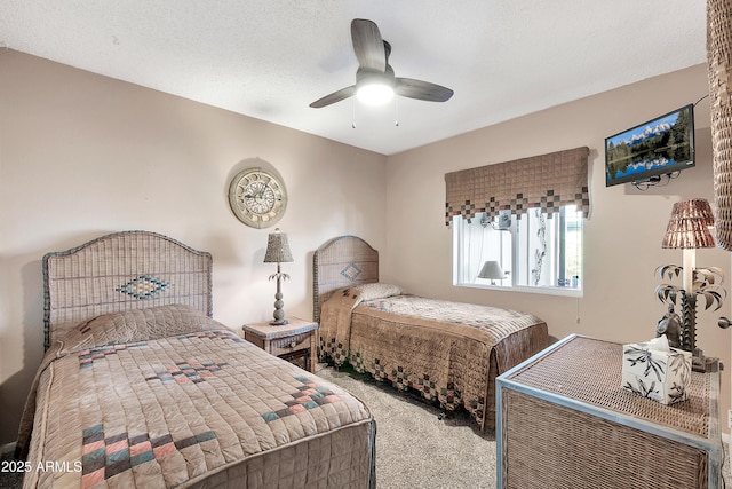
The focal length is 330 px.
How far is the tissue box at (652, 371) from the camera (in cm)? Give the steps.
Opposite edges: (621, 371), (691, 371)
Physical span ~ 24.6 cm
Span in the image = 691 - 621 = 70 px
Distance = focal length * physical span / span in the image = 330 * 24.6 / 70 = 116.0 cm
